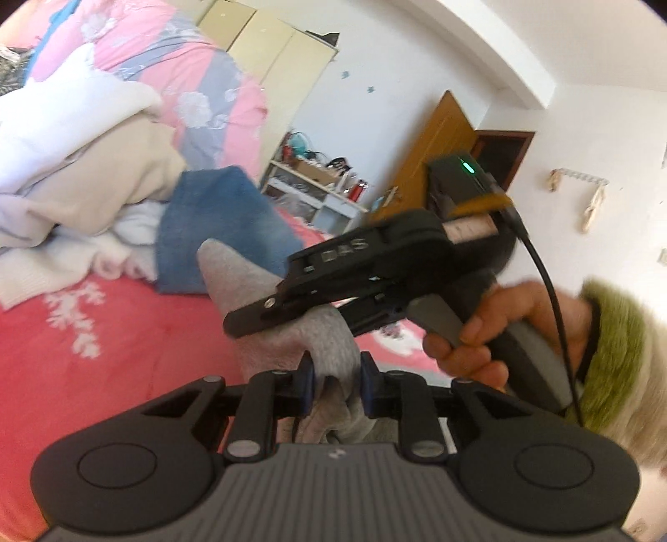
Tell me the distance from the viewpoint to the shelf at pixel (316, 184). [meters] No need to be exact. 2.45 meters
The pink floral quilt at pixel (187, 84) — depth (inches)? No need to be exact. 26 inches
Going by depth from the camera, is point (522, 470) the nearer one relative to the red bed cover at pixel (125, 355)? yes
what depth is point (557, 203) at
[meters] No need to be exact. 1.72 meters
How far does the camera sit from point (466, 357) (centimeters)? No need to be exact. 17 centimeters
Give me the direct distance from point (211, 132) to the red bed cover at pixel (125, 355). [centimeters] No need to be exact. 75 centimeters
